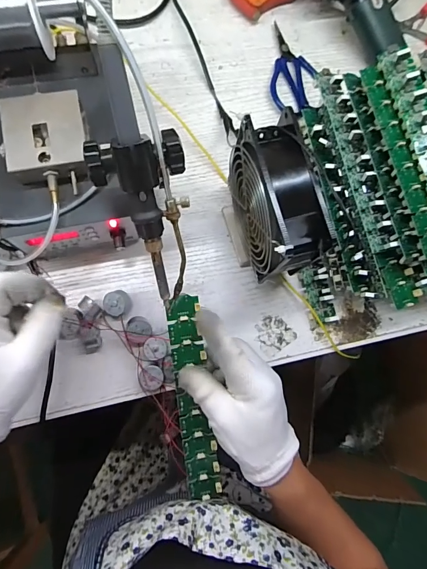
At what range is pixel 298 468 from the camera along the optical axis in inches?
12.70

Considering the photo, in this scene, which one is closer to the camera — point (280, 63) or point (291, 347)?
point (291, 347)

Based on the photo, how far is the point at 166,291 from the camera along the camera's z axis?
11.34 inches

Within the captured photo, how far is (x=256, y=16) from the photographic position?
43.3 centimetres

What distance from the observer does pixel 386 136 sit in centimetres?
34.4

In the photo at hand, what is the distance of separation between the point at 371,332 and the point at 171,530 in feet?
0.883

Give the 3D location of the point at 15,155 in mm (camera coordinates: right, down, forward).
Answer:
(-160, -104, 288)

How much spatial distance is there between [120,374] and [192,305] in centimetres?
11.0

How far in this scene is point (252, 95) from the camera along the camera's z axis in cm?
42.5

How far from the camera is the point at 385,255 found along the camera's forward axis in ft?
1.162

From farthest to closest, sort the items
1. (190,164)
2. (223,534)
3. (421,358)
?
(421,358), (190,164), (223,534)

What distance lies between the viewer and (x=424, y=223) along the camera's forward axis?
329 mm

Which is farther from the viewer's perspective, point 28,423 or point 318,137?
point 318,137

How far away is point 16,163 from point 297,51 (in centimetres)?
35.7

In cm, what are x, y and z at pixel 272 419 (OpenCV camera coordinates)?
(4.9, 11.2, 29.6)

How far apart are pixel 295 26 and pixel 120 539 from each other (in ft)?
1.934

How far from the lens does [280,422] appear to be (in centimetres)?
30.2

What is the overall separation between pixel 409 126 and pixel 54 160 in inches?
12.71

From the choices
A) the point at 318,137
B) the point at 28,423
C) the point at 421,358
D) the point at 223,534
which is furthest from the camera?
the point at 421,358

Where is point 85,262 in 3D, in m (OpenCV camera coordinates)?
(-0.133, -0.023, 0.371)

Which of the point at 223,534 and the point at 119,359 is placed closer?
the point at 223,534

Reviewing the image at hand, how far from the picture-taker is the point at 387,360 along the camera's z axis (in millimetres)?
932

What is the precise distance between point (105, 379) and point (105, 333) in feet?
0.147
